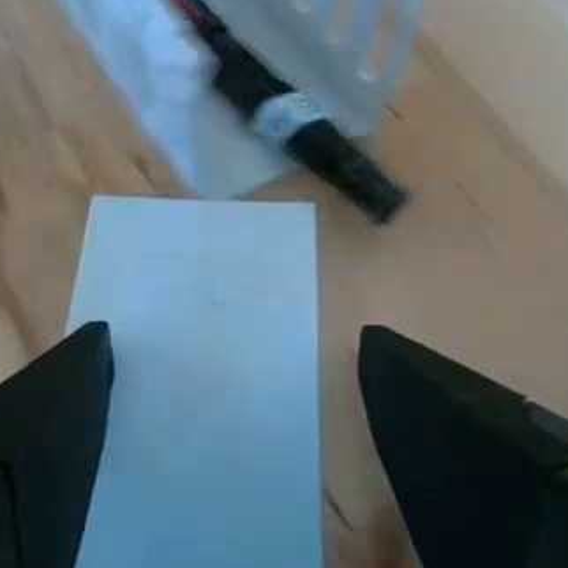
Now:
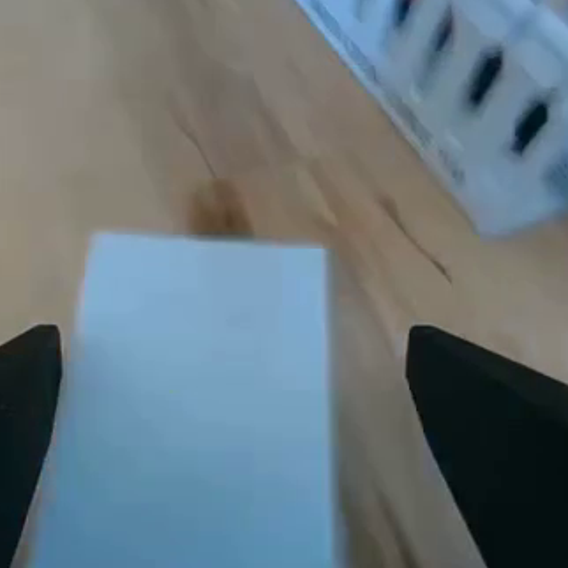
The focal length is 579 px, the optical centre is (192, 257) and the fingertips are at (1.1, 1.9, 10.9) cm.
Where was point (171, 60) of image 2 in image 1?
out of view
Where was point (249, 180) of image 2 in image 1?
[7, 156]
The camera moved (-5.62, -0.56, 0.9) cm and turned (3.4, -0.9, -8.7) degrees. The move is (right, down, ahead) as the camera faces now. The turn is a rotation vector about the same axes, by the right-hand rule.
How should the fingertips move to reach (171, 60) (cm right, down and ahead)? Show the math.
Match in image 1: out of view, so can't triangulate
Estimated depth ≈ 16.4 cm
Right of the camera = (x - centre x) × depth / focal length = (171 - 192) × 16.4 / 579 = -0.6 cm
Down from the camera = (y - centre y) × depth / focal length = (60 - 257) × 16.4 / 579 = -5.6 cm
From the fingertips = (right, down, depth) - fingertips = (-0.6, -5.6, 16.4) - (1.1, 1.9, 10.9) = (-1.7, -7.5, 5.5) cm
Between the fingers? no
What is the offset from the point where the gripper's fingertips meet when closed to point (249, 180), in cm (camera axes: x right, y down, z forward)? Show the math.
Match in image 1: (7, 156)
Lens distortion: small
Without the rotation = (7, 156) rotated by (-3.4, 0.9, 8.7) degrees = (33, 166)
Shift in x = 33 - 249 = -216 px
Pixels from centre = 33 - 192 = -159 px
Depth = (focal length × move right - pixels from centre × move ahead) / shift = (579 × (-5.62) - (-159) × 0.9) / (-216) = (-3253.98 - (-143.1)) / (-216) = -3110.88 / (-216) = 14.4 cm
Right of the camera = (x - centre x) × depth / focal length = (249 - 192) × 14.4 / 579 = 1.4 cm
Down from the camera = (y - centre y) × depth / focal length = (180 - 257) × 14.4 / 579 = -1.9 cm
From the fingertips = (right, down, depth) - fingertips = (1.4, -1.9, 14.4) - (1.1, 1.9, 10.9) = (0.3, -3.8, 3.5) cm
Between the fingers? no
